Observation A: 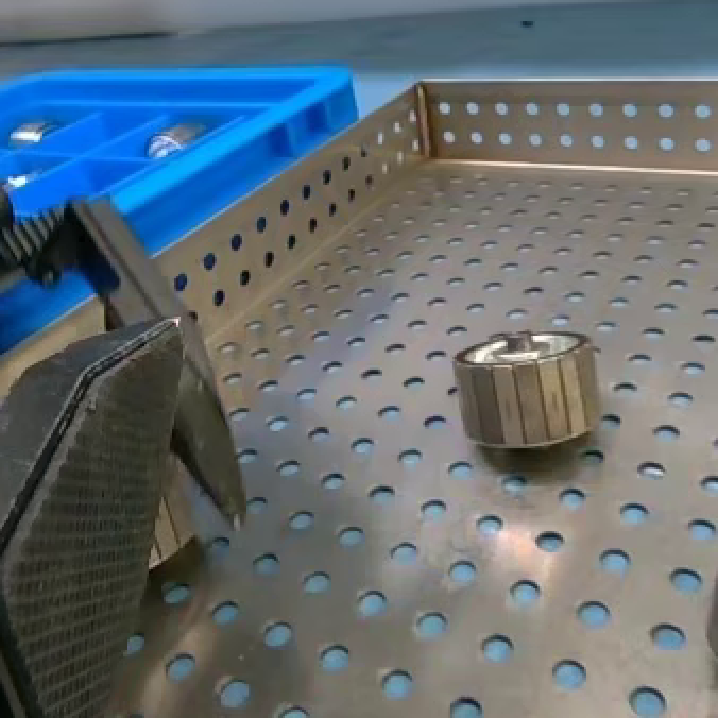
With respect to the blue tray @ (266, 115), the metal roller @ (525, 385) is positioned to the right in the frame.
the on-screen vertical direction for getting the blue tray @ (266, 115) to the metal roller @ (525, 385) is down
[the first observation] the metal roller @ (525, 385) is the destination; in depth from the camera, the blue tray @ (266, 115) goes closer
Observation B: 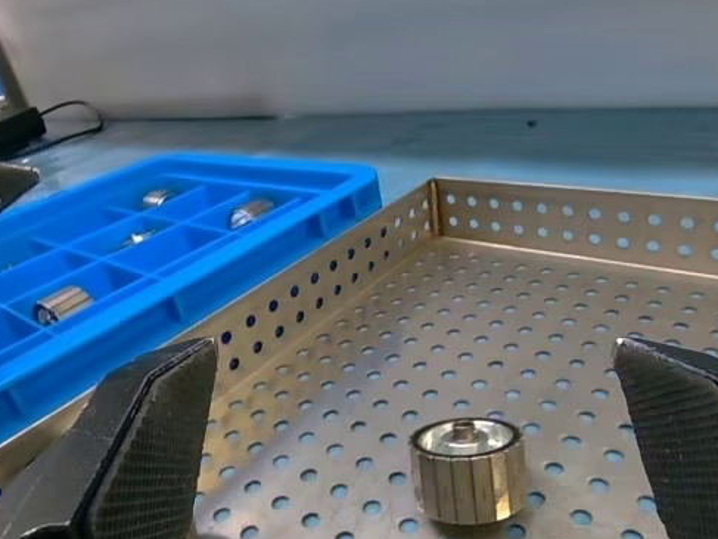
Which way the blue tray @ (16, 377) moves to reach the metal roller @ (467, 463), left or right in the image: right.
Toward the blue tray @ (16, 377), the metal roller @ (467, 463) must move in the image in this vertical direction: up.
